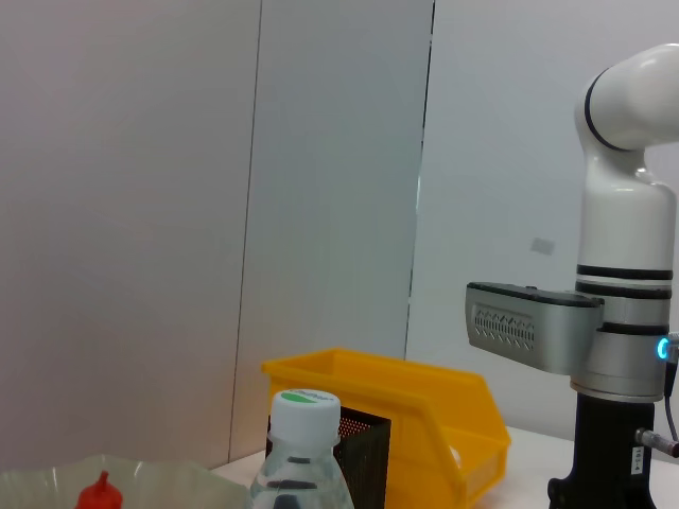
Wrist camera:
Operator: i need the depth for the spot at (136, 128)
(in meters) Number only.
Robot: 0.567
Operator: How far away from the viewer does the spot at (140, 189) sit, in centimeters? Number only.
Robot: 57.6
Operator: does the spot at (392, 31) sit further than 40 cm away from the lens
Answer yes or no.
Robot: yes
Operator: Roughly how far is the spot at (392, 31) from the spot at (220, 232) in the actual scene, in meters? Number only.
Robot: 0.438
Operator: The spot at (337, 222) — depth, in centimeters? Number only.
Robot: 84.3
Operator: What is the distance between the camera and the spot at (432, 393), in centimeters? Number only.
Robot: 69.0
